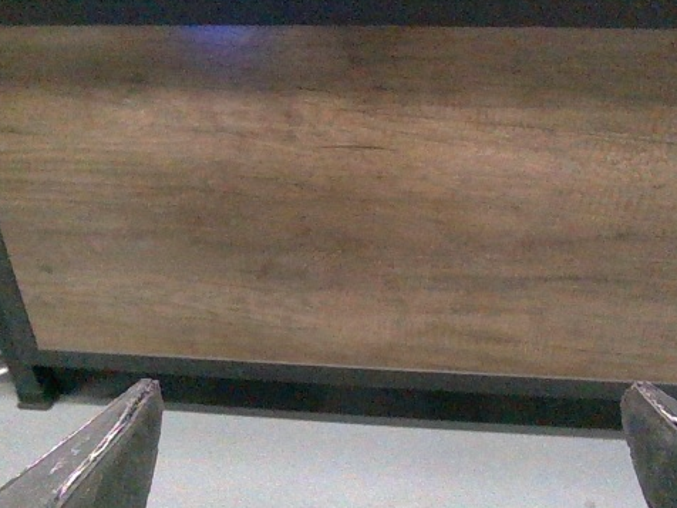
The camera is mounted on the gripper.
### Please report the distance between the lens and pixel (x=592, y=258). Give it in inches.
Pixel (x=592, y=258) sits about 22.6 in away.

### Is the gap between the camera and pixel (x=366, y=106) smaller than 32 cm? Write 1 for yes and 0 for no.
0

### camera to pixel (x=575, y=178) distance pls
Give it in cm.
The depth is 52.4 cm.

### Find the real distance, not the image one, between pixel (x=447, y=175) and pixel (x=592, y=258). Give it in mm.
Around 180 mm.

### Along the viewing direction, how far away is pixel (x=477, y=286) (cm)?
The depth is 60.5 cm.

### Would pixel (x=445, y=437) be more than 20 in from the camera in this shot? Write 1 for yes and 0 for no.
1

